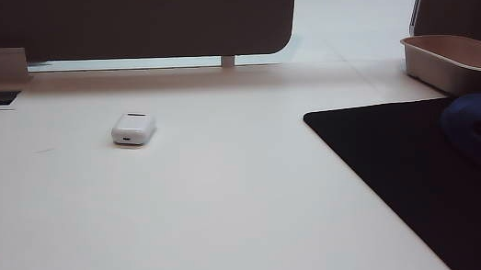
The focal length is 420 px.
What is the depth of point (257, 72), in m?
0.683
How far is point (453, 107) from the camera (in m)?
0.459
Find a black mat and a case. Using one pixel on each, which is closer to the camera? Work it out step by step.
Black mat: pixel (416, 185), depth: about 39.5 cm
Case: pixel (131, 129), depth: about 47.2 cm
Depths: 39.5 < 47.2
Closer: black mat
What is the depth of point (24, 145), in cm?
48.1
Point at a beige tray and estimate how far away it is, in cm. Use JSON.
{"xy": [450, 61], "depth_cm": 54.9}
